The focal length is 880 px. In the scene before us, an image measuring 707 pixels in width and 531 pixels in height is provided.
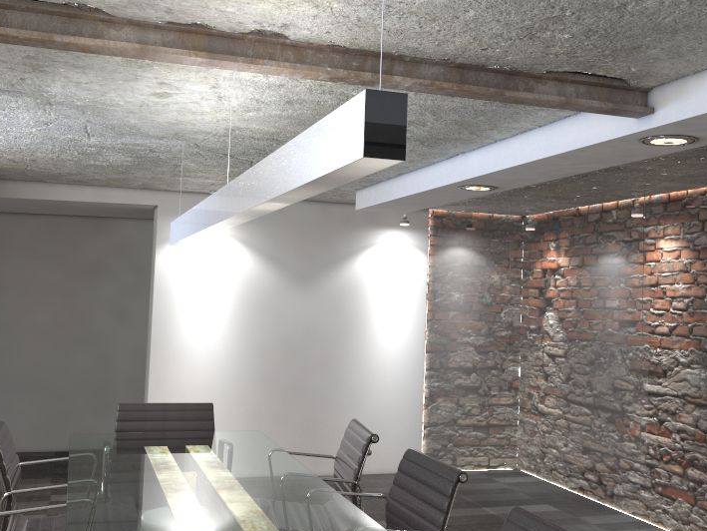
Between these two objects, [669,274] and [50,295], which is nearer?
[669,274]

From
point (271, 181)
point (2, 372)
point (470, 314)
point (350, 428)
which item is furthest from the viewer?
point (2, 372)

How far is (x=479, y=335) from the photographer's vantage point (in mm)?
6276

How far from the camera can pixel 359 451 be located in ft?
12.4

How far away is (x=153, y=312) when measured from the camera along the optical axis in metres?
6.63

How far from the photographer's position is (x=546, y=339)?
5357 millimetres

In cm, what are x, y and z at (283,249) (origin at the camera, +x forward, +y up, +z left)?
(693, 13, 54)

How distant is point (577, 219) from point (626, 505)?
1.60 meters

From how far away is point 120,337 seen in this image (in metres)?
7.88

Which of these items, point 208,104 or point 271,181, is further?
point 208,104

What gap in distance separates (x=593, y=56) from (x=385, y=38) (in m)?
0.64

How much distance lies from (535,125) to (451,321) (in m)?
3.24

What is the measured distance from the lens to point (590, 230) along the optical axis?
16.2ft

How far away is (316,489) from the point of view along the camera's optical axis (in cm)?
321

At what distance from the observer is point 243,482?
330 centimetres

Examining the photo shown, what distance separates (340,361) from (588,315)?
2602 millimetres

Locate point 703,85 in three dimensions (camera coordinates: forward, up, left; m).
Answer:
(2.72, 0.56, -1.10)

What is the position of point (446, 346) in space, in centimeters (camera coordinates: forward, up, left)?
(683, -63, -72)

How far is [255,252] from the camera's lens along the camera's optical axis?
6.87 m

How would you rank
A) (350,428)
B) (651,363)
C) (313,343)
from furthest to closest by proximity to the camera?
(313,343), (651,363), (350,428)

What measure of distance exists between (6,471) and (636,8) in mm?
2697

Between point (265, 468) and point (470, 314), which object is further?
point (470, 314)

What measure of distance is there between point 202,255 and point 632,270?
11.2ft
